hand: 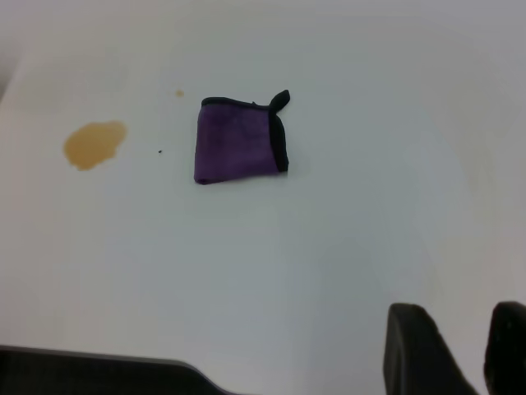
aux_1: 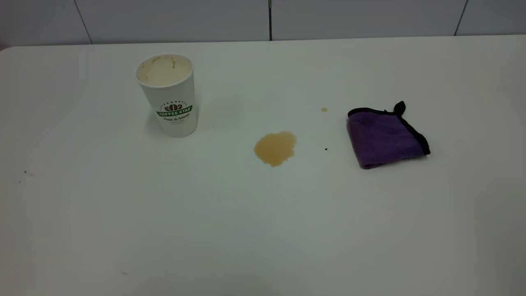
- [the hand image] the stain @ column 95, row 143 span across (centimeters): 7.7
